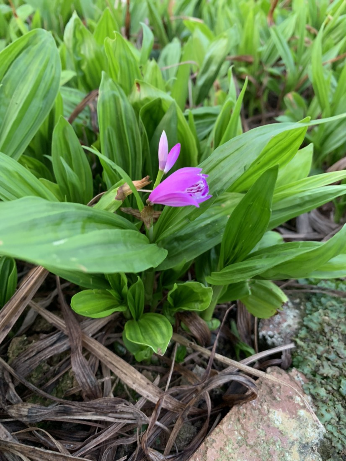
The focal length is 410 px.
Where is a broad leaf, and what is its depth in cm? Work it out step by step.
Pixel: (118, 128)
Opposite edges: (104, 72), (133, 179)
Apparent size = sqrt((133 - 104)**2 + (179 - 72)**2) = 111 px
True size ~ 8.9 cm
Distance = focal length * true size / apparent size = 410 * 8.9 / 111 = 32.9 cm
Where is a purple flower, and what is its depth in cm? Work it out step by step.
Pixel: (182, 188)
Opposite edges: (148, 198), (206, 182)
Apparent size = sqrt((206 - 148)**2 + (198 - 182)**2) = 60 px
True size ~ 3.8 cm
Distance = focal length * true size / apparent size = 410 * 3.8 / 60 = 26.0 cm
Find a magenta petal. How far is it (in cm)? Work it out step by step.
Pixel: (173, 199)
Opposite edges: (148, 197), (198, 202)
Apparent size = sqrt((198 - 148)**2 + (202 - 197)**2) = 50 px
True size ~ 3.1 cm
Distance = focal length * true size / apparent size = 410 * 3.1 / 50 = 25.4 cm
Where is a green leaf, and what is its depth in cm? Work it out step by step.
Pixel: (236, 167)
Opposite edges: (154, 229), (300, 124)
Apparent size = sqrt((300 - 154)**2 + (229 - 124)**2) = 180 px
True size ~ 12.4 cm
Distance = focal length * true size / apparent size = 410 * 12.4 / 180 = 28.2 cm
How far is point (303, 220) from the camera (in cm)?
47.2
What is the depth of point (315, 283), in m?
0.41
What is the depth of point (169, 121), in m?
0.34
